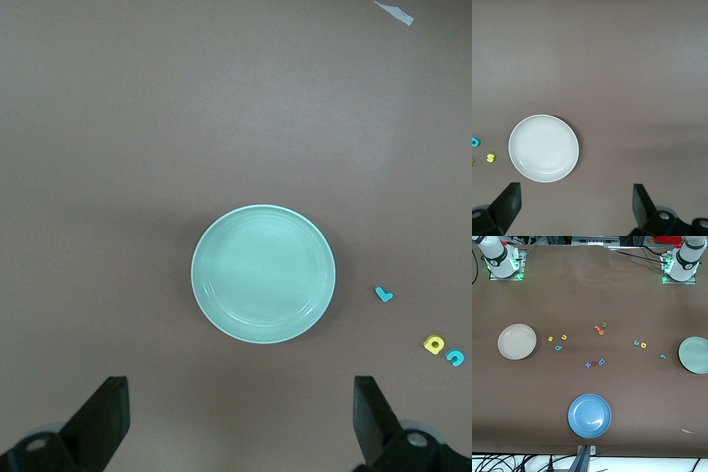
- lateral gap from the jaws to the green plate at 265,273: 0.7 cm right.
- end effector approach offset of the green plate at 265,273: 38.0 cm.
